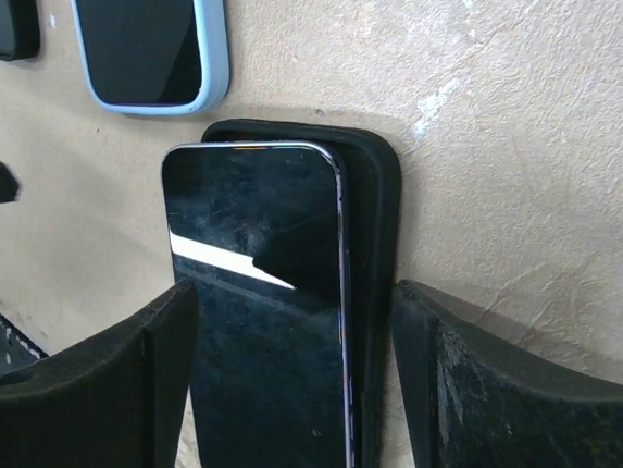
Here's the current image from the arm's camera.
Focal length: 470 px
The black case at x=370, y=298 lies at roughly 14.2 cm from the camera.
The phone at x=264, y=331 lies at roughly 16.2 cm from the camera.
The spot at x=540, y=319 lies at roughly 13.0 cm from the camera.
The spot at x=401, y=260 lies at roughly 14.9 cm from the camera.
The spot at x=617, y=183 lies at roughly 11.1 cm from the camera.
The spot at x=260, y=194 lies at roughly 14.7 cm from the camera.
